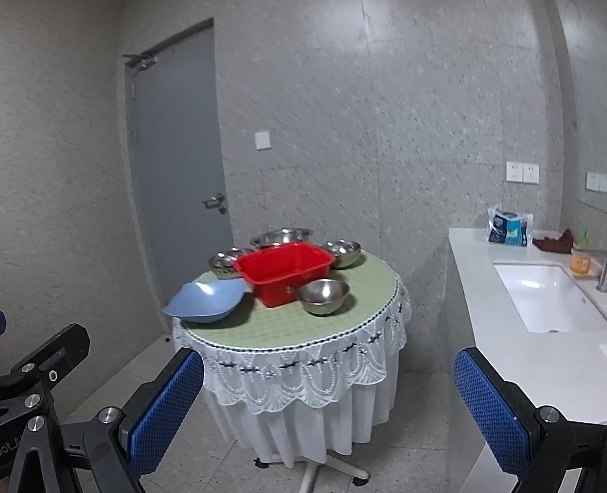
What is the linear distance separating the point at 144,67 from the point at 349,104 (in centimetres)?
147.9

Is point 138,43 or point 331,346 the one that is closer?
point 331,346

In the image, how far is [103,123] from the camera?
163.5cm

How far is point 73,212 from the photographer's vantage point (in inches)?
59.01

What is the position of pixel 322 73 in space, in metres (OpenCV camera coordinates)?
(0.071, -0.803, 1.237)

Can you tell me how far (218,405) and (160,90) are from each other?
6.073 feet

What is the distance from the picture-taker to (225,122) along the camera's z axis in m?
1.498

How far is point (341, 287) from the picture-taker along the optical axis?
641 mm

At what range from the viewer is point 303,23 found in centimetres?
117.1

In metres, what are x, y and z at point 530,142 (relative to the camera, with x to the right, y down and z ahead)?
(0.967, -0.483, 0.990)

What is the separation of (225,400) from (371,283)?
0.440 metres

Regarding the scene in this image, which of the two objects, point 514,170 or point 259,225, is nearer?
point 514,170

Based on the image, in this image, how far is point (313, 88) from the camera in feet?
4.196

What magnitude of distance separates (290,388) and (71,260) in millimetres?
1726

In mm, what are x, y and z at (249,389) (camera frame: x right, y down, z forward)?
(-107, 268, 522)

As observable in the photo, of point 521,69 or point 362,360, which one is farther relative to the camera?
point 521,69

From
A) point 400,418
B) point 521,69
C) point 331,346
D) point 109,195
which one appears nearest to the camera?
point 331,346

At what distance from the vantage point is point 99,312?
1.666 metres

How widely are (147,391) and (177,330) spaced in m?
0.635

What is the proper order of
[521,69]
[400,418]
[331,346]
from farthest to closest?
[400,418]
[521,69]
[331,346]

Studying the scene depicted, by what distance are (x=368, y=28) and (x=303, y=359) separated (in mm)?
1343

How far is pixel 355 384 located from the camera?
23.11 inches

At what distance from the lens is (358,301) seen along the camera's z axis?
650 millimetres
